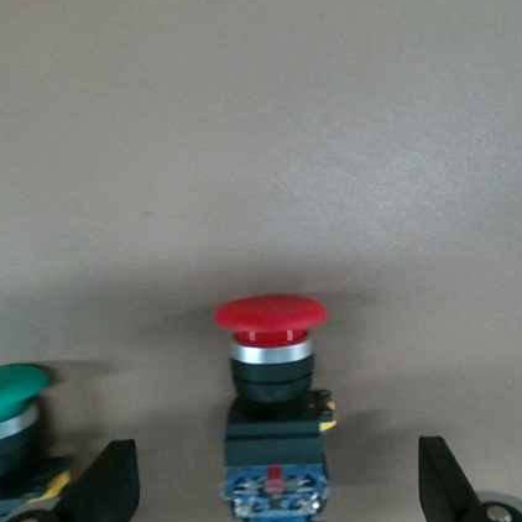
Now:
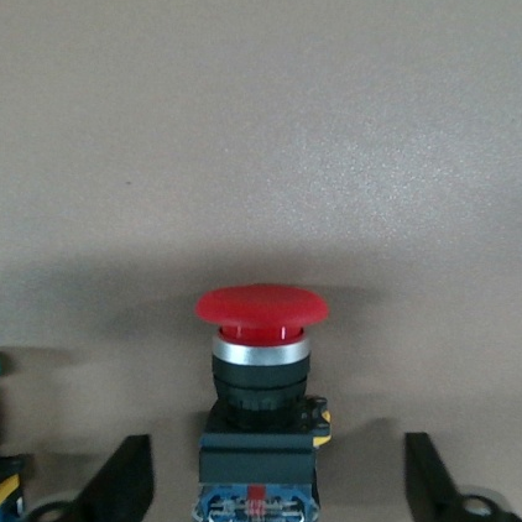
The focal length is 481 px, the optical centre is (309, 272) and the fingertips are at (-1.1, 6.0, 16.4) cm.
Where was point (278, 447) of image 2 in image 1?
[290, 433]
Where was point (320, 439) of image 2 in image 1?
[327, 424]
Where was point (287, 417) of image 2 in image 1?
[297, 407]
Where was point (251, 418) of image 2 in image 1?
[266, 409]
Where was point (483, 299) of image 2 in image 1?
[462, 297]
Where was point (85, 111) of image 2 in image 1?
[108, 155]
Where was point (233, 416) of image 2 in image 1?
[250, 408]
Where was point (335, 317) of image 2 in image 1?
[334, 319]
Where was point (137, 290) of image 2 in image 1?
[161, 305]
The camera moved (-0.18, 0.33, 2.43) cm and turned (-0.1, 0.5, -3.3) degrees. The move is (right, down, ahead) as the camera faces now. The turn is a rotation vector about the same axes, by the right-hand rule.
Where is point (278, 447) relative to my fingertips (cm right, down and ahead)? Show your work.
Match in image 1: (290, 433)
Lens distortion: small
Without the rotation = (290, 433) rotated by (0.1, -0.5, 3.3) degrees = (277, 431)
Disparity in y = 431 - 447 = -16 px
Pixels from centre = 431 - 272 = 159 px
Depth = (focal length · move down - pixels from centre · move ahead) / disparity = (481 · 0.33 - 159 · 2.43) / (-16) = (158.73 - 386.37) / (-16) = -227.64 / (-16) = 14.2 cm
Right of the camera = (x - centre x) · depth / focal length = (278 - 309) · 14.2 / 481 = -0.9 cm
Down from the camera = (y - centre y) · depth / focal length = (447 - 272) · 14.2 / 481 = 5.2 cm
Offset = (right, down, depth) - fingertips = (-0.9, 5.2, 14.2) - (-1.1, 6.0, 16.4) = (0.2, -0.8, -2.2) cm
Between the fingers? maybe
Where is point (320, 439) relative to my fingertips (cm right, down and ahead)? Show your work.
Match in image 1: (327, 424)
Lens distortion: small
Without the rotation = (327, 424) rotated by (0.1, -0.5, 3.3) degrees = (314, 424)
Disparity in y = 424 - 439 = -15 px
Pixels from centre = 424 - 272 = 152 px
Depth = (focal length · move down - pixels from centre · move ahead) / disparity = (481 · 0.33 - 152 · 2.43) / (-15) = (158.73 - 369.36) / (-15) = -210.63 / (-15) = 14.0 cm
Right of the camera = (x - centre x) · depth / focal length = (320 - 309) · 14.0 / 481 = 0.3 cm
Down from the camera = (y - centre y) · depth / focal length = (439 - 272) · 14.0 / 481 = 4.9 cm
Offset = (right, down, depth) - fingertips = (0.3, 4.9, 14.0) - (-1.1, 6.0, 16.4) = (1.4, -1.1, -2.4) cm
Between the fingers? maybe
